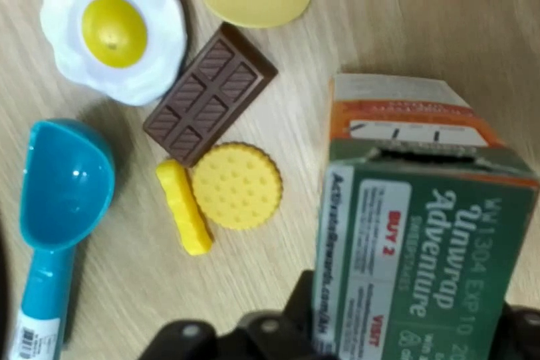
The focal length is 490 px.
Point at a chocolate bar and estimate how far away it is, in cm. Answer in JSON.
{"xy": [228, 74], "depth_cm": 22.4}
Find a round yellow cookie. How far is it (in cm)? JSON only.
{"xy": [237, 187], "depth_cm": 25.3}
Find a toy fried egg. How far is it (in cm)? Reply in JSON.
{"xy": [116, 38], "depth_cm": 22.0}
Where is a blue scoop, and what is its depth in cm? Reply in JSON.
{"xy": [68, 175], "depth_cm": 24.9}
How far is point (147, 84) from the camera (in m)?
0.23
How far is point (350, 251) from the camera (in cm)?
11.9
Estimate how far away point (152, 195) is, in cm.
26.8
